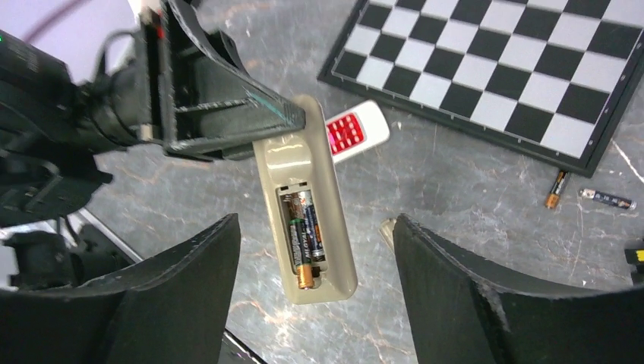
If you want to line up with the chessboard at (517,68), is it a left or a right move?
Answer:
Right
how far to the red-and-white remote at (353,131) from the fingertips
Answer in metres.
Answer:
0.265 meters
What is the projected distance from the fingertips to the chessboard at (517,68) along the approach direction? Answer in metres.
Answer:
0.233 meters
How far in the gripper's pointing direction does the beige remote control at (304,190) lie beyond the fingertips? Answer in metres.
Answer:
0.042 meters
